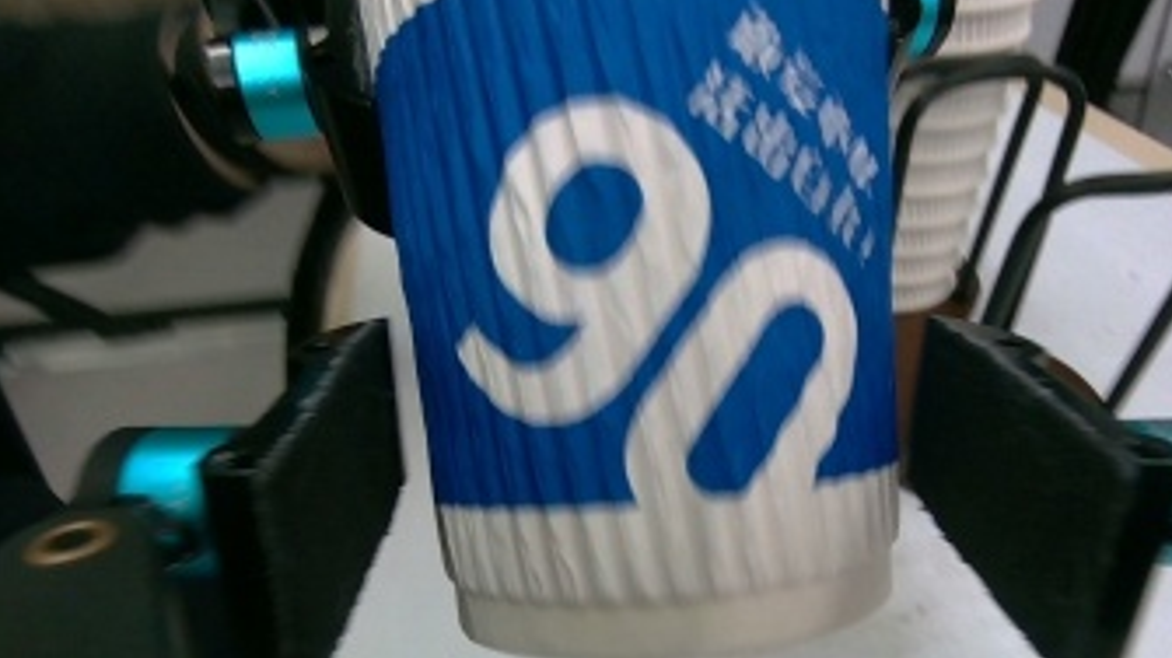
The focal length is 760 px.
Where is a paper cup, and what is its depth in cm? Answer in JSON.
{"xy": [648, 323], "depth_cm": 7.7}
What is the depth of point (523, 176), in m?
0.077
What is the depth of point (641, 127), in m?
0.075
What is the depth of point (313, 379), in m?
0.086
